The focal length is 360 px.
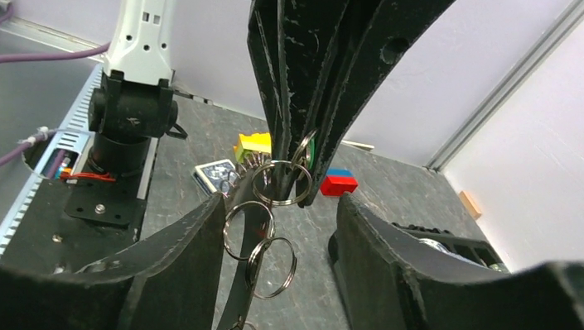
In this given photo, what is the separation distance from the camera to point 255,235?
0.451 ft

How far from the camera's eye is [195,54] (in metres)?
0.701

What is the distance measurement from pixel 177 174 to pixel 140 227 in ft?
0.354

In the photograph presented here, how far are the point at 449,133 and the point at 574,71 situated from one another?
28.8 centimetres

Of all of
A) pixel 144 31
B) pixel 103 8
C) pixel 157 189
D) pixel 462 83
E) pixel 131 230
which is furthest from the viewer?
pixel 462 83

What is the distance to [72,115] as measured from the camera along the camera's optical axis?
0.505 metres

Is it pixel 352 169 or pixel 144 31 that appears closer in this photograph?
pixel 144 31

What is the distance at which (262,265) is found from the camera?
1.520 ft

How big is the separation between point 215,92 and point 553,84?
71.9 centimetres

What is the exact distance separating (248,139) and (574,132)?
63.6 centimetres

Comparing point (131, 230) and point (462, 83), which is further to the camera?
point (462, 83)

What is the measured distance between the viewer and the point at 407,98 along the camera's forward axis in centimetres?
85.0

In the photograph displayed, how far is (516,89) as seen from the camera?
837 millimetres

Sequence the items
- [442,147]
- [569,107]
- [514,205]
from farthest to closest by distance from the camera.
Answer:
[442,147] > [514,205] > [569,107]

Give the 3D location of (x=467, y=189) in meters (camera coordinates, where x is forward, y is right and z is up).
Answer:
(0.904, 0.439, -0.062)

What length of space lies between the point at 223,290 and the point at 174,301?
1.191ft

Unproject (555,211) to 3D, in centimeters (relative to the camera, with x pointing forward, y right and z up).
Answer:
(70.7, 51.5, -9.1)

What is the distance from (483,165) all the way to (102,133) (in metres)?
0.831

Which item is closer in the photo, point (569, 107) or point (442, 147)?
point (569, 107)

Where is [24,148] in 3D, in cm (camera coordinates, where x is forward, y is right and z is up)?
(42.1, -32.3, 2.0)

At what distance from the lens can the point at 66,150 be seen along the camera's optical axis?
17.97 inches

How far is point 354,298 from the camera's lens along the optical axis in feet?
0.357

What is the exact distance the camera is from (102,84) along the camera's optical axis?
382 mm
